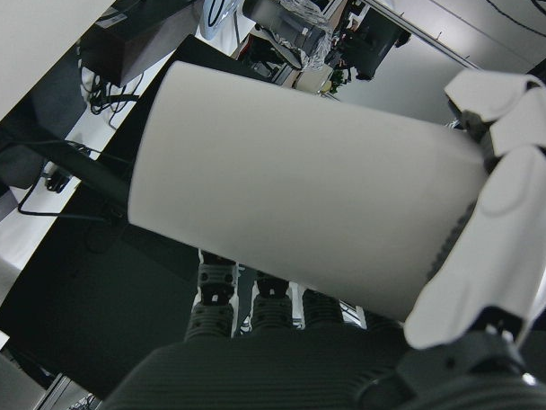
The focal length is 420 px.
In this image, the depth of pixel <462, 387> is roughly 7.0 centimeters.
A string stretched from pixel <203, 203> to pixel <51, 244> would measure 57.7 centimeters.
Measured from the camera, pixel <175, 98> is 12.0 centimeters away.
The distance separating pixel <462, 387> and pixel <175, 98> is roughly 10.0 centimeters.
The real-world distance between pixel <241, 232> and pixel <48, 360> is approximately 60.2 centimeters.
Out of pixel <374, 341> and pixel <48, 360>, the one further from the camera is pixel <48, 360>.
The distance from the camera to pixel <241, 232> is 12.0 centimeters.
Along the camera's viewing axis, pixel <51, 244> is 60.7 centimeters out.
